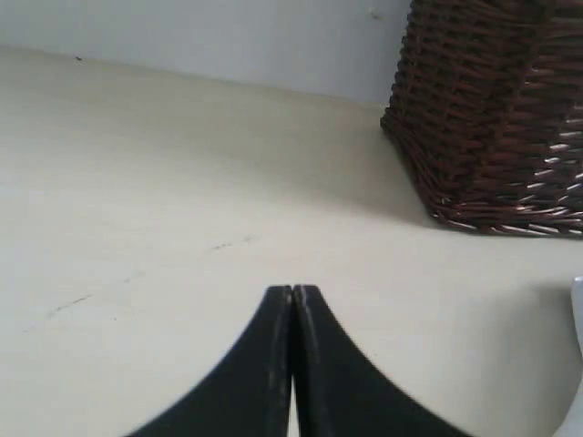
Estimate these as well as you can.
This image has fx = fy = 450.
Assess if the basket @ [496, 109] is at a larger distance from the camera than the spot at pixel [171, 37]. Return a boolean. False
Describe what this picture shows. A dark gripper reaches over a pale, mostly bare surface, with a dark brown woven basket at the upper right and part of a whitish object at the right edge.
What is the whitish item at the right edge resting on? The pale flat surface
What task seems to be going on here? Unclear; the gripper isn't holding anything visible
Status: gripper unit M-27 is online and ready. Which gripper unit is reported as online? The unit reported as online is M-27.
